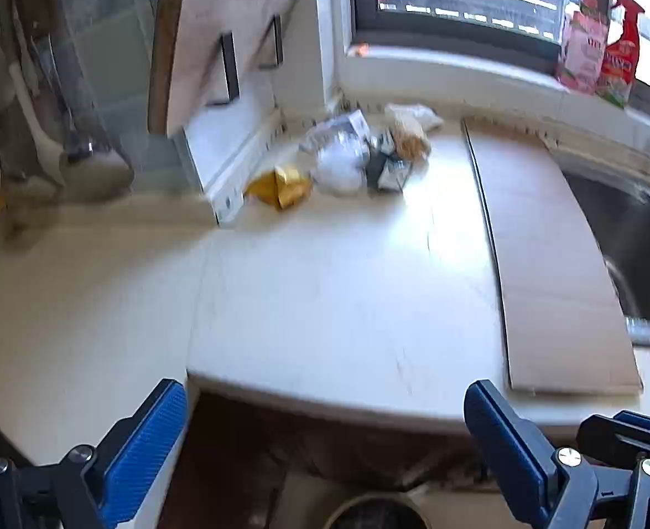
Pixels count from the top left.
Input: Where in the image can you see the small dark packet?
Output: (387, 170)
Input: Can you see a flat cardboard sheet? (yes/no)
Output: Yes.
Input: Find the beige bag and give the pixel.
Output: (410, 132)
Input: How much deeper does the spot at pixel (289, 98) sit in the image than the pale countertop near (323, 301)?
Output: About 0.220 metres.
